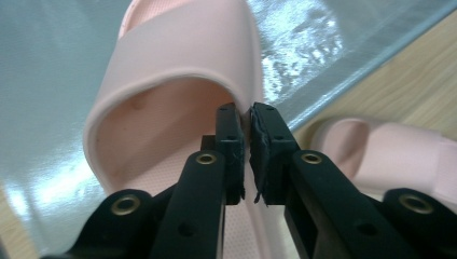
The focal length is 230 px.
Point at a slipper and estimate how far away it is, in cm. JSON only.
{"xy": [389, 154], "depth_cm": 27.8}
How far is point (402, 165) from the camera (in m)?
0.271
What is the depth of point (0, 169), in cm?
34.3
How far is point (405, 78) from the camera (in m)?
0.365
